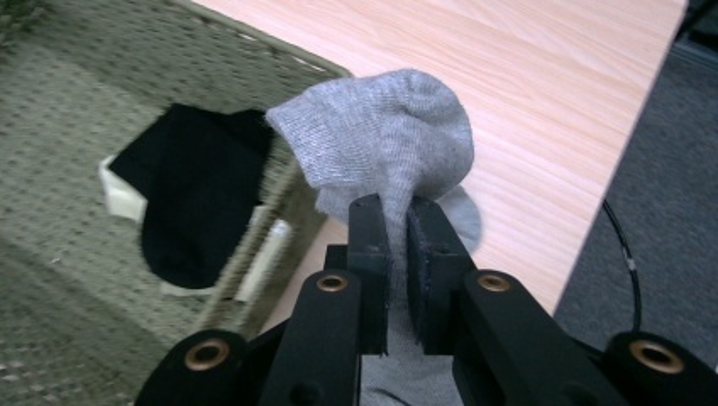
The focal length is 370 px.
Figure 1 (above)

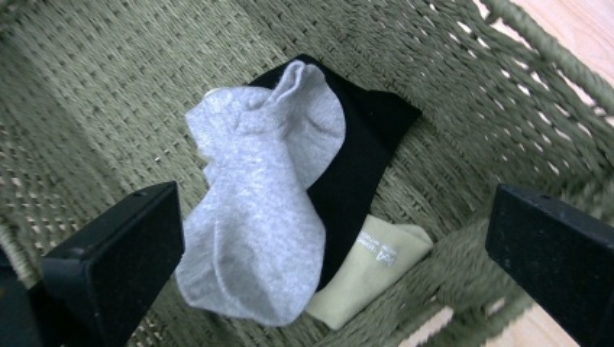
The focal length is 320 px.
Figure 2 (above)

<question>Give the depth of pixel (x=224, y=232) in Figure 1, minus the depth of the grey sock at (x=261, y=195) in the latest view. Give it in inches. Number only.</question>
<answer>3.5</answer>
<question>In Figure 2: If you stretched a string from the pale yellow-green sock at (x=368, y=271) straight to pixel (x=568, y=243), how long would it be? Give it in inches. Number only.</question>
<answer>5.6</answer>
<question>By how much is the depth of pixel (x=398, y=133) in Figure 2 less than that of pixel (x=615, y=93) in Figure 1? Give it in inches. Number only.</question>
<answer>4.0</answer>
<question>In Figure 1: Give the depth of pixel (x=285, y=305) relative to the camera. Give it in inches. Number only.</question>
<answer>11.7</answer>
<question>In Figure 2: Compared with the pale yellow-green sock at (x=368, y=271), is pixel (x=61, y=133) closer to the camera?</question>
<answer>No</answer>
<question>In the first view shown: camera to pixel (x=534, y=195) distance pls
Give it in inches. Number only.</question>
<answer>12.0</answer>
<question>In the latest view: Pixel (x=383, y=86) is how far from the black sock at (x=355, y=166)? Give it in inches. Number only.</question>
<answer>2.7</answer>
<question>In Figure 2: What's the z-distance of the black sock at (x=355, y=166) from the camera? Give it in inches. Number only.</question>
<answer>8.4</answer>
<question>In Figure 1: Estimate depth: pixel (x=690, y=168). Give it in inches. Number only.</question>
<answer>37.3</answer>
